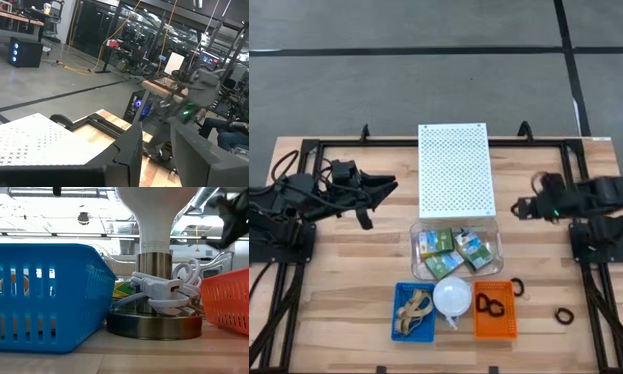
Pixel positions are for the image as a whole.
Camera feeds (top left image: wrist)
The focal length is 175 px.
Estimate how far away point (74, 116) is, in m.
2.465
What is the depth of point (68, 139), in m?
0.427
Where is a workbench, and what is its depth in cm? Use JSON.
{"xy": [2, 13], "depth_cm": 289.8}
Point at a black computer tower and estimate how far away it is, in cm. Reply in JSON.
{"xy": [26, 51], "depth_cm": 327.4}
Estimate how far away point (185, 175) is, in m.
0.081
